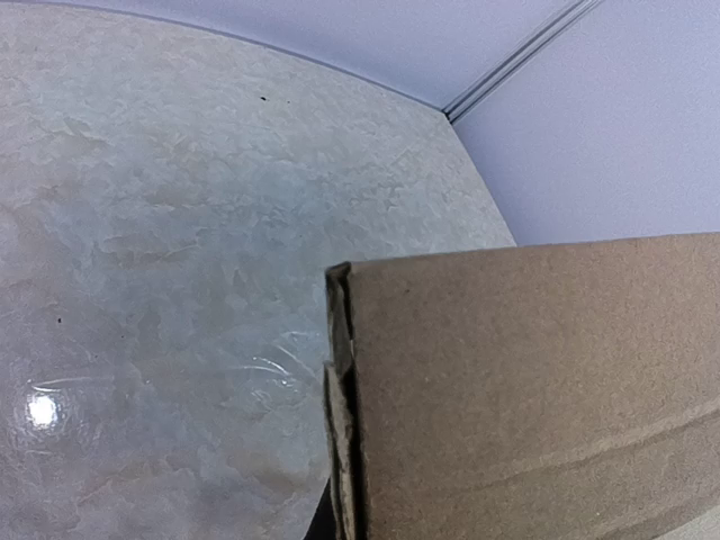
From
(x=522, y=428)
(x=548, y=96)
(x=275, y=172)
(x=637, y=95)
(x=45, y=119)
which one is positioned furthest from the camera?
(x=548, y=96)

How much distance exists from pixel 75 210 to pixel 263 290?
158mm

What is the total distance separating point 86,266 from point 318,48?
500 mm

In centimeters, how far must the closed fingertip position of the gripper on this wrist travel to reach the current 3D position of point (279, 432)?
18.3

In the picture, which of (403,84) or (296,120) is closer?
(296,120)

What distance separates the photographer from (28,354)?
17.2cm

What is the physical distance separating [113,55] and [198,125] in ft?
0.423

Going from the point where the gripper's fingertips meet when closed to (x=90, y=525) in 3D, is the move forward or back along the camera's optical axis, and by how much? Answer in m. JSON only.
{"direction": "forward", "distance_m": 0.057}

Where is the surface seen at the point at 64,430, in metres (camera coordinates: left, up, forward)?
(0.168, -0.090, 0.169)

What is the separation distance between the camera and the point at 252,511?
0.216 meters

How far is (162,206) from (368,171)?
0.878 ft

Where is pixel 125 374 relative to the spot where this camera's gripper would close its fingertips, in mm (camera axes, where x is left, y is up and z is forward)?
(146, -13, 115)

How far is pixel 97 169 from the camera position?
0.831 ft

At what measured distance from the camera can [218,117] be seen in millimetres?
361

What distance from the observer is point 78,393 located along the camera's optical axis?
0.604 feet

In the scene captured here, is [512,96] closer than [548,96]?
No

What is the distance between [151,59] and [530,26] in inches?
26.61

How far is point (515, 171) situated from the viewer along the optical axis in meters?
0.747

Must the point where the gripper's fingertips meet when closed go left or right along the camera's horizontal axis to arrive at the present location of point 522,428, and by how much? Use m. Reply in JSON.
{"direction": "right", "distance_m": 0.021}

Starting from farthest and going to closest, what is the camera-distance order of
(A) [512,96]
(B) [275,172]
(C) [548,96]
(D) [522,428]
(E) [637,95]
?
(A) [512,96]
(C) [548,96]
(E) [637,95]
(B) [275,172]
(D) [522,428]

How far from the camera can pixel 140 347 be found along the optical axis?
223mm

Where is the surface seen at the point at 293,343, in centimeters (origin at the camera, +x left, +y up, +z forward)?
(5.2, -5.6, 29.9)

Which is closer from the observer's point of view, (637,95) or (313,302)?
(313,302)

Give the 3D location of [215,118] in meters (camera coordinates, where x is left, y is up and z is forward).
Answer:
(0.145, 0.151, 0.357)

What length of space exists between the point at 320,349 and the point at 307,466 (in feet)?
0.310

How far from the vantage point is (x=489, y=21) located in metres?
0.599

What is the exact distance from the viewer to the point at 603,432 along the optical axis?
4.9 centimetres
